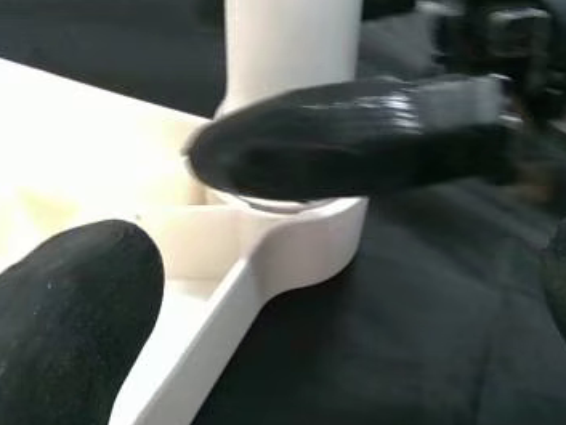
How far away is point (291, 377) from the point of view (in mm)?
207

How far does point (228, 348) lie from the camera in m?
0.194

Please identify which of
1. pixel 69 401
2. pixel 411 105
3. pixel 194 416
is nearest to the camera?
pixel 69 401

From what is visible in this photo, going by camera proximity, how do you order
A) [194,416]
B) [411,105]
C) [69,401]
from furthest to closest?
[194,416], [411,105], [69,401]

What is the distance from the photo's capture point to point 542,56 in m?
0.160

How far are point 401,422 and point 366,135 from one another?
0.108m

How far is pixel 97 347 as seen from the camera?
0.076 m

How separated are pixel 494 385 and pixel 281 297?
0.251ft

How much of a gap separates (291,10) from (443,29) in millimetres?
42

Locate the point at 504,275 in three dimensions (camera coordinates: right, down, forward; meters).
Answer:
(0.083, 0.024, 0.243)

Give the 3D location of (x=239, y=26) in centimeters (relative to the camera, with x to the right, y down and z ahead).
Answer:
(-1.2, -5.3, 18.7)

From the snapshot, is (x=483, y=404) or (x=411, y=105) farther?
(x=483, y=404)

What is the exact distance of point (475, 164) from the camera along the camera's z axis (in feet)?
0.471

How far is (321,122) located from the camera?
0.131 meters

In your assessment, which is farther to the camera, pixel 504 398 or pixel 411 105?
pixel 504 398

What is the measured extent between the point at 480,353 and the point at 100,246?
0.167 meters

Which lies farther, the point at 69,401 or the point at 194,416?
the point at 194,416

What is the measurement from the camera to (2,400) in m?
0.062

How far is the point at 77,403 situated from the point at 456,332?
17.6cm

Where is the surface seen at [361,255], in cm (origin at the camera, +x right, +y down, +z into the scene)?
(3.0, 1.7, 24.8)

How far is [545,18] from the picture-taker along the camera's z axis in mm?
155

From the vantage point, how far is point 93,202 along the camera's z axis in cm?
24.0

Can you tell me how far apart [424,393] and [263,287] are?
0.202 feet
